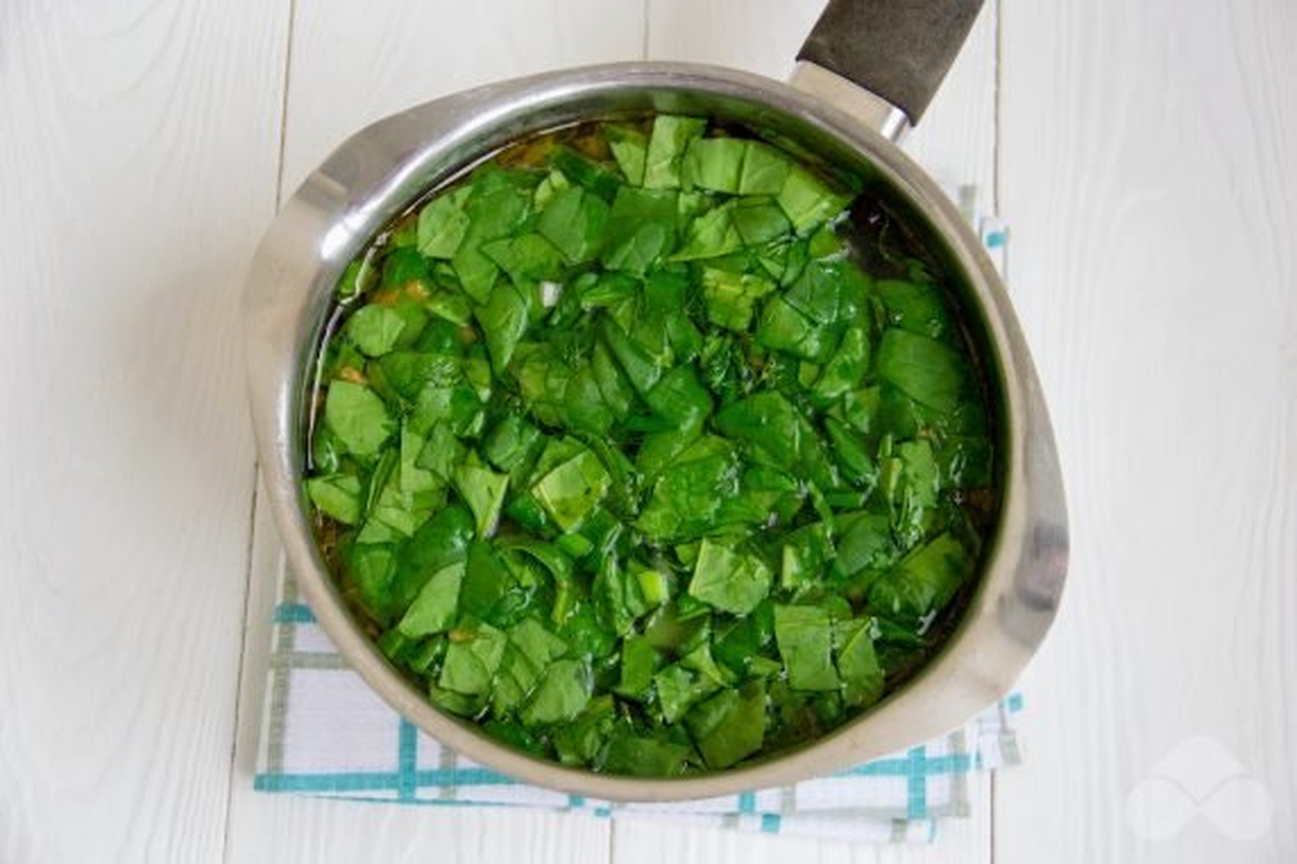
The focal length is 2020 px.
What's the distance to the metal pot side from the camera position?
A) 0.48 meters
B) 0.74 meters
A
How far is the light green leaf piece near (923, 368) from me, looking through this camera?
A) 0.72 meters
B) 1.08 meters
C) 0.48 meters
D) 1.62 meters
C
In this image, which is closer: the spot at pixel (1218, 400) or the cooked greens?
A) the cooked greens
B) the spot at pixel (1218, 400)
A
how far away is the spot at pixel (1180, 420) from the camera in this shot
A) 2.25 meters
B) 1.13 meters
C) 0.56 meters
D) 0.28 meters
C
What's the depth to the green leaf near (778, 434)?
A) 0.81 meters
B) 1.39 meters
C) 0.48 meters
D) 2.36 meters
C
